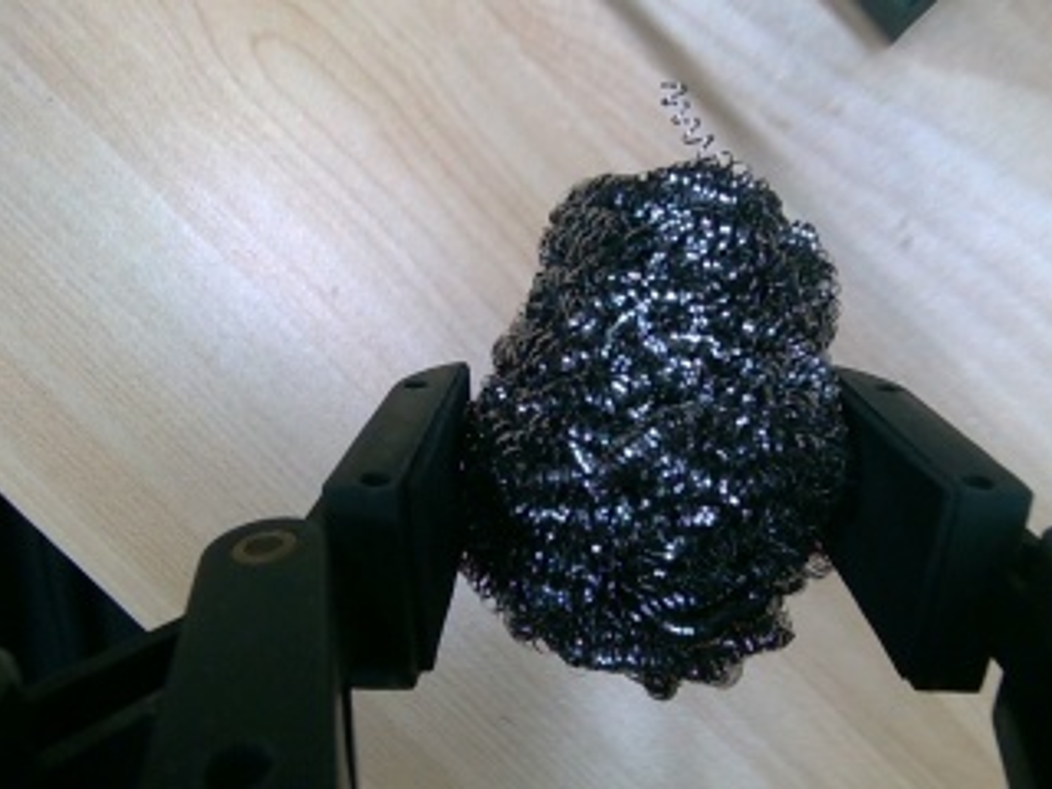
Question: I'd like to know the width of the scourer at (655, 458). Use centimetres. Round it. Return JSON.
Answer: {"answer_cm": 5}

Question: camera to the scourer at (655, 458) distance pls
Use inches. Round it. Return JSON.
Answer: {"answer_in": 3}

